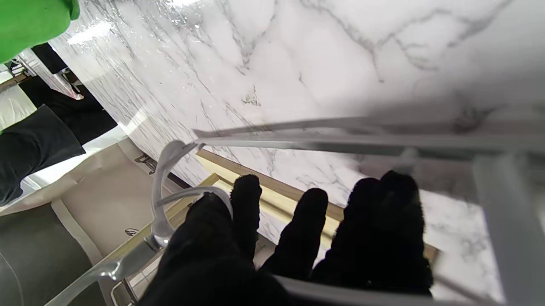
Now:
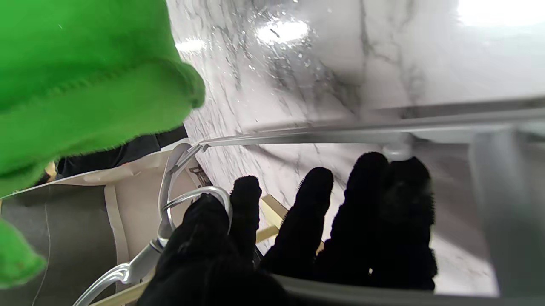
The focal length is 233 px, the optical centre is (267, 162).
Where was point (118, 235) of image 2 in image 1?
[84, 242]
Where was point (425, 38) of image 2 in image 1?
out of view
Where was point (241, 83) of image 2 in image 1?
[133, 51]
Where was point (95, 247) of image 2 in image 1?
[64, 260]
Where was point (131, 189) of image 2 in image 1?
[80, 197]
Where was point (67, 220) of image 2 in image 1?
[24, 246]
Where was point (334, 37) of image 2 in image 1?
out of view
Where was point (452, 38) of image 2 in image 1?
out of view
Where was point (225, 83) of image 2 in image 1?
[122, 56]
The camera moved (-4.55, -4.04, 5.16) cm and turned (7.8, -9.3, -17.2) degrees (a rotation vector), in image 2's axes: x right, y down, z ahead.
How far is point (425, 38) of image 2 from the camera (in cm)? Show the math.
In image 1: out of view, so can't triangulate
Depth by eye ~ 10.0 cm
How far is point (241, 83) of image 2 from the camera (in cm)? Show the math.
In image 1: (133, 51)
Lens distortion: small
With the camera's turn undone = (133, 51) rotated by (-7.8, 9.3, 17.2) degrees = (214, 68)
Shift in x = 214 - 241 = -27 px
Pixels from centre = 214 - 267 = -53 px
Depth = (focal length * move right - pixels from centre * move ahead) / shift = (233 * (-4.55) - (-53) * 5.16) / (-27) = (-1060.15 - (-273.48)) / (-27) = -786.67 / (-27) = 29.1 cm
